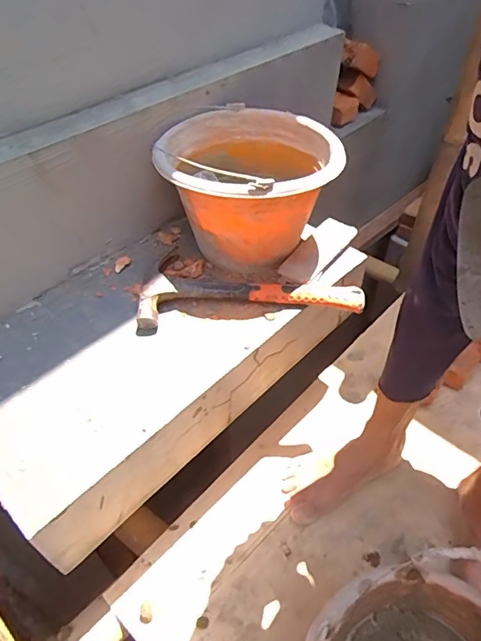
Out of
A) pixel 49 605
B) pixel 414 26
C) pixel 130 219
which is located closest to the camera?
pixel 130 219

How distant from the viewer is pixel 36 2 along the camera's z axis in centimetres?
46.6

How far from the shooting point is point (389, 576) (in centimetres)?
51.6

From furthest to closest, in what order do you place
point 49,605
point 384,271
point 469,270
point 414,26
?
1. point 384,271
2. point 414,26
3. point 49,605
4. point 469,270

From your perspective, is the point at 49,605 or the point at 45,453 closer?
the point at 45,453

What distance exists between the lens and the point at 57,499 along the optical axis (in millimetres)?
480

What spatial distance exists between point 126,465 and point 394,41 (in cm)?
113.6

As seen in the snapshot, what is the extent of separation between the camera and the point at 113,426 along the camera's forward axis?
537mm

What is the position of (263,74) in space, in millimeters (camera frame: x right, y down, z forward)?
(38, -401, 770)

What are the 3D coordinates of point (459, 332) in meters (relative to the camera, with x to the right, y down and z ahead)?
(0.291, 0.016, 0.622)

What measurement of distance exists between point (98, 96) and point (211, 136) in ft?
0.558

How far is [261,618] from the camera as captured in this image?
62.9cm

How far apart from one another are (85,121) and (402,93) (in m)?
0.943

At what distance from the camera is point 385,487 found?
30.39 inches

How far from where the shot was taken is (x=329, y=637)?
0.469 m

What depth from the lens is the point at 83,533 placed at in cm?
52.9

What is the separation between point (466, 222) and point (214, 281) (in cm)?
36.3

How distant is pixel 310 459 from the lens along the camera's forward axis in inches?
30.62

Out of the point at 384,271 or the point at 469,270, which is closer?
the point at 469,270

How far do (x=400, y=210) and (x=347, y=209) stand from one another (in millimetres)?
210

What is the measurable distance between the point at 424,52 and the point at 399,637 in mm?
1255

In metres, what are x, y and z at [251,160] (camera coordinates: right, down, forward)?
(0.016, -0.248, 0.730)

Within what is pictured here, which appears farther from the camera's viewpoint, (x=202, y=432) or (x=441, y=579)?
(x=202, y=432)
